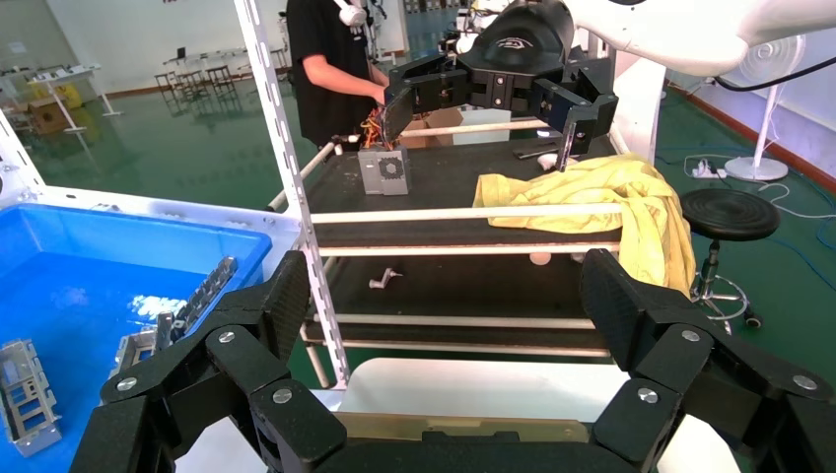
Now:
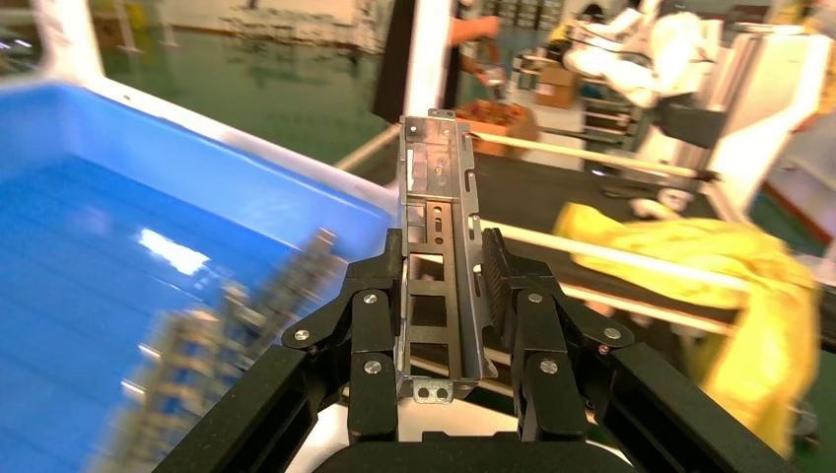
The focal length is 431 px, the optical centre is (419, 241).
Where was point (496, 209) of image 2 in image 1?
[422, 196]
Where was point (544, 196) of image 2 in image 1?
[463, 174]
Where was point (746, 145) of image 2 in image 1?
[639, 79]
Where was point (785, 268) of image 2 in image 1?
[644, 185]
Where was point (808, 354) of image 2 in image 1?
[684, 249]
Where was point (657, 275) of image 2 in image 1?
[552, 218]
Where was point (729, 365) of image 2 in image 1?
hidden
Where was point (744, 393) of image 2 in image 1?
hidden
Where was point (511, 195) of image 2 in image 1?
[434, 180]
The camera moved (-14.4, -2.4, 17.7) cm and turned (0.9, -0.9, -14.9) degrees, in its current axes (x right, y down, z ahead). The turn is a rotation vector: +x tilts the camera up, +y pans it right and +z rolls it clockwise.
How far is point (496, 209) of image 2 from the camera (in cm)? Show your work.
Same point in image 1: (422, 196)
Lens distortion: small
Corrected for the turn = (422, 196) rotated by (-0.9, 0.9, 14.9) degrees = (439, 206)
Shift in x = 439 − 496 = -57 px
Pixels from centre = 439 − 419 = 20 px
Depth = (focal length × move right − pixels from centre × move ahead) ÷ shift = (431 × (-14.4) − 20 × 17.7) ÷ (-57) = (-6206.4 − 354) ÷ (-57) = -6560.4 ÷ (-57) = 115.1 cm
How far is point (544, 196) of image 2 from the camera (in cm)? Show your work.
Same point in image 1: (463, 174)
Lens distortion: small
Corrected for the turn = (463, 174) rotated by (-0.9, 0.9, 14.9) degrees = (485, 195)
Shift in x = 485 − 544 = -59 px
Pixels from centre = 485 − 419 = 66 px
Depth = (focal length × move right − pixels from centre × move ahead) ÷ shift = (431 × (-14.4) − 66 × 17.7) ÷ (-59) = (-6206.4 − 1168.2) ÷ (-59) = -7374.6 ÷ (-59) = 125.0 cm
